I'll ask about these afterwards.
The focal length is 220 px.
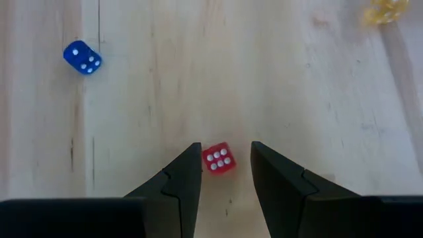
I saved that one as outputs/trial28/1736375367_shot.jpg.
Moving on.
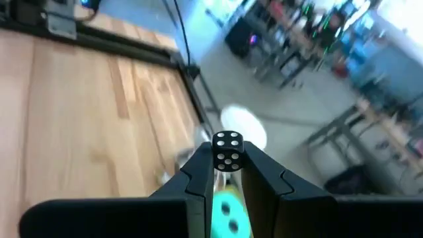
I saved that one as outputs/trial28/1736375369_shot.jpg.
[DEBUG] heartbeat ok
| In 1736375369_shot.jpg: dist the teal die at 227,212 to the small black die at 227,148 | 11 inches |
